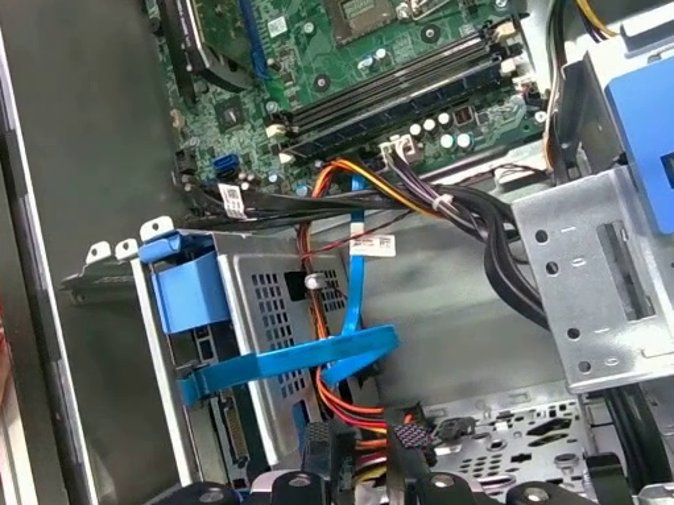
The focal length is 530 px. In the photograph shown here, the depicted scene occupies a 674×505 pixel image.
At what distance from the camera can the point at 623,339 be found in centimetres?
15.1

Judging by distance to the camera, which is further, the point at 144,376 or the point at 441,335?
the point at 441,335

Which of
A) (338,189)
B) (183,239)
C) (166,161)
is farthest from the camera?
(166,161)

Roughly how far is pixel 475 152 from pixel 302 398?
173 mm

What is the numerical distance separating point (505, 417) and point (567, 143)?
0.518 ft

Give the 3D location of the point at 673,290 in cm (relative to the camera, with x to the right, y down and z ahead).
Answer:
(9.4, 1.1, 14.7)

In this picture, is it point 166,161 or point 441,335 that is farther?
point 166,161

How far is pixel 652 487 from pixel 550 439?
102mm

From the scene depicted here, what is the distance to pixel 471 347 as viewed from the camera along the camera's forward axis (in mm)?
327

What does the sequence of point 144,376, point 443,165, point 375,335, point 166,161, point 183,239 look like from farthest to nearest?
point 166,161 > point 443,165 > point 144,376 > point 183,239 > point 375,335

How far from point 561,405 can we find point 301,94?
0.250 metres

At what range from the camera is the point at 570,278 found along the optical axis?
0.156 meters

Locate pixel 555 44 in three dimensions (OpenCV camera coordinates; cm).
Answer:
(12.3, -11.7, 29.2)

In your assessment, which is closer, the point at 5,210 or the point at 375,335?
the point at 375,335

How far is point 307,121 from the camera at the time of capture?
13.46 inches

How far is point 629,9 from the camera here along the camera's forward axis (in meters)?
0.288

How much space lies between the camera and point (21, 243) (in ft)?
0.751

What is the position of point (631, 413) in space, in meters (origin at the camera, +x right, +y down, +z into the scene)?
(0.093, 0.051, 0.166)

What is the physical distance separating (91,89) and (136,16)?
0.109 m

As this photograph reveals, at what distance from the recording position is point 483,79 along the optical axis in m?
0.292

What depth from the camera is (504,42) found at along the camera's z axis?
29.5cm

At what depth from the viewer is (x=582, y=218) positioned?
0.155m

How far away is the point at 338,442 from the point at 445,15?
10.40 inches
